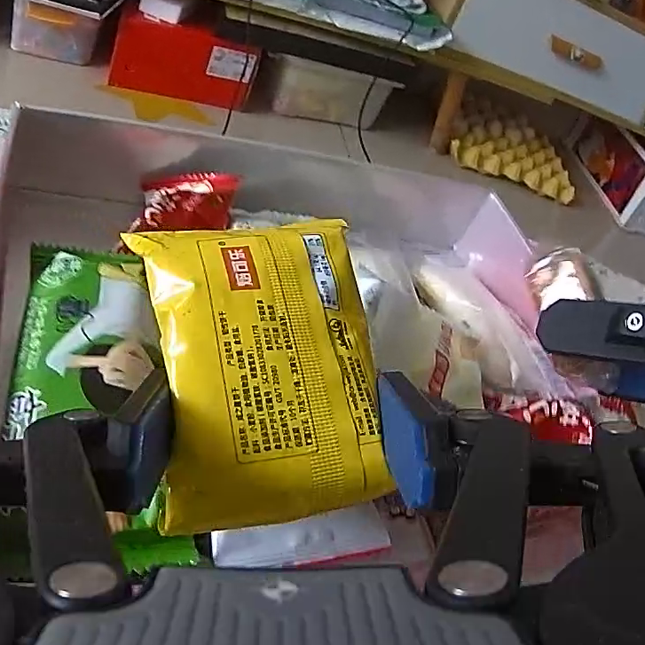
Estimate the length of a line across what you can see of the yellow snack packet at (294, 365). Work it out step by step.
True span ≈ 4.8 cm
Opposite edges: (170, 382), (372, 356)
Span in pixels = √((372 − 170)² + (382 − 356)²) = 204 px
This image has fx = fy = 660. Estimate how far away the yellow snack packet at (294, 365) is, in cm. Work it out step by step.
Distance = focal length × true span / span in pixels = 660 × 4.8 / 204 = 15.5 cm
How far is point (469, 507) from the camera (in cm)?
7.5
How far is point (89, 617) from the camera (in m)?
0.053
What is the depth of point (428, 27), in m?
0.958
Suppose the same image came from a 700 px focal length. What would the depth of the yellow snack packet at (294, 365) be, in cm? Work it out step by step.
Distance = focal length × true span / span in pixels = 700 × 4.8 / 204 = 16.5 cm
